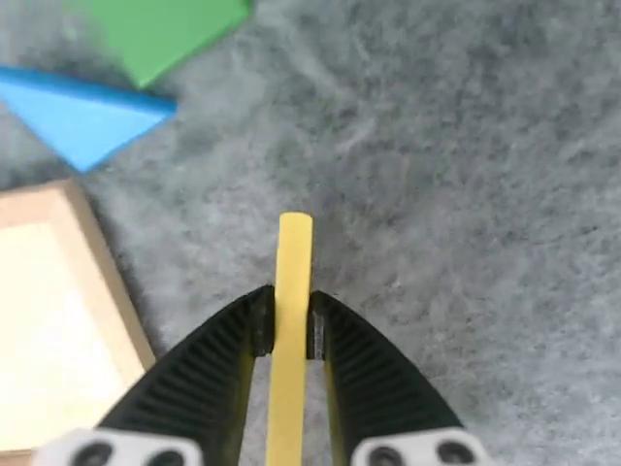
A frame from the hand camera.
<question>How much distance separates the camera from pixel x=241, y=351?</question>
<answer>About 10.2 cm</answer>
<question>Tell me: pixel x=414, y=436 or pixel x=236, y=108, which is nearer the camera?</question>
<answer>Pixel x=414, y=436</answer>
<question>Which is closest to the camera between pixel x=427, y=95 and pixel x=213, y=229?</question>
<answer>Pixel x=427, y=95</answer>
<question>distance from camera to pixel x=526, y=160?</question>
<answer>About 12.9 cm</answer>
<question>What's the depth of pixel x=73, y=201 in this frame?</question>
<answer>About 13.7 cm</answer>
